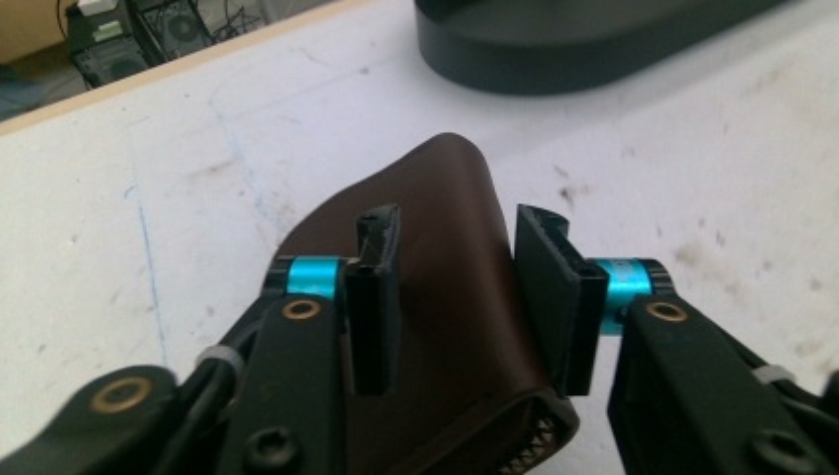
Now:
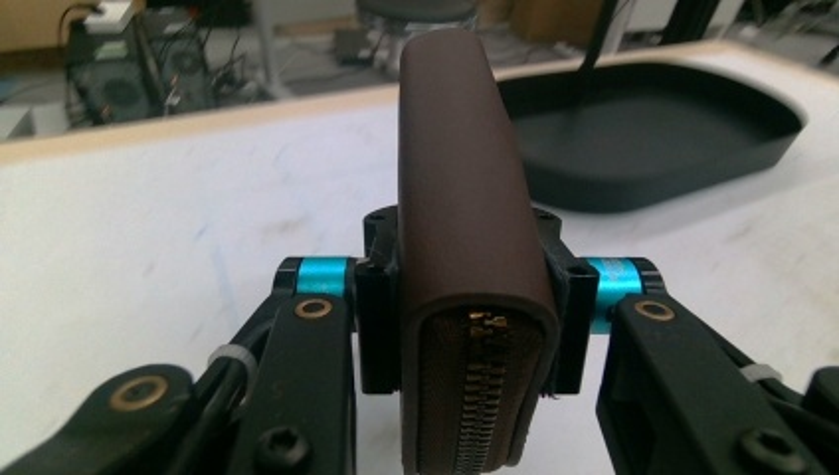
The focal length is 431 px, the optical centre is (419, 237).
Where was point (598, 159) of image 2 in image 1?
[584, 26]
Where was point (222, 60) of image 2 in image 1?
[221, 21]
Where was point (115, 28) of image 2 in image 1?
[108, 5]
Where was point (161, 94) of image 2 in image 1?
hidden
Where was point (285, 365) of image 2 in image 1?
on the gripper
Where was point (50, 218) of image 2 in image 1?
out of view
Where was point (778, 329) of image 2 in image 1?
[806, 190]
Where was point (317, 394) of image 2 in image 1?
on the gripper
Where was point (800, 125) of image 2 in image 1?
out of view
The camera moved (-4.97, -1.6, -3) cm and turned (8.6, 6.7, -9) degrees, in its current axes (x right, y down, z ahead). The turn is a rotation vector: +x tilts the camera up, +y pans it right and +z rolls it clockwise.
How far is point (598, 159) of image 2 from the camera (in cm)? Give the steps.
Same point in image 1: (584, 26)
Lens distortion: small
With the camera's turn undone = (584, 26) rotated by (-8.6, -6.7, 9) degrees = (544, 129)
Shift in x = 544 - 598 = -54 px
Pixels from centre = 544 - 419 = 125 px
Depth = (focal length * move right - pixels from centre * move ahead) / shift = (431 * (-4.97) - 125 * (-3)) / (-54) = (-2142.07 - (-375)) / (-54) = -1767.07 / (-54) = 32.7 cm
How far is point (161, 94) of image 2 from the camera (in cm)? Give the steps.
Same point in image 1: hidden, so can't triangulate
Depth by eye ≈ 133.8 cm
